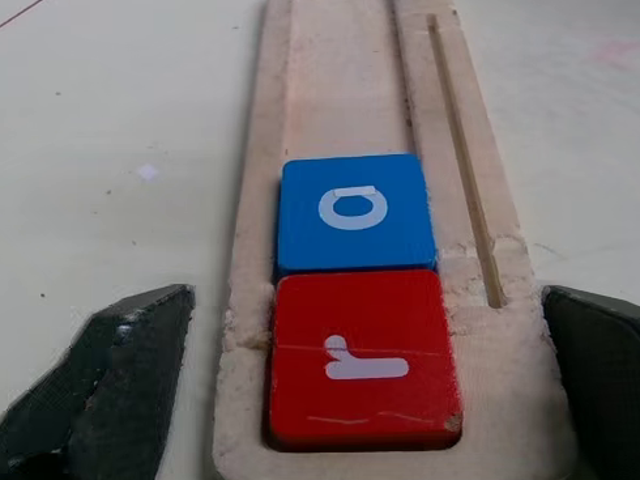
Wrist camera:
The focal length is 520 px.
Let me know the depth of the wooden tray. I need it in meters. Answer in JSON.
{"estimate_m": 0.151}
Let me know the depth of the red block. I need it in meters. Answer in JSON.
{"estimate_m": 0.086}
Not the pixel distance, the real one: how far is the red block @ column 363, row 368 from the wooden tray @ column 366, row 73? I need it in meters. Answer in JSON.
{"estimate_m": 0.098}
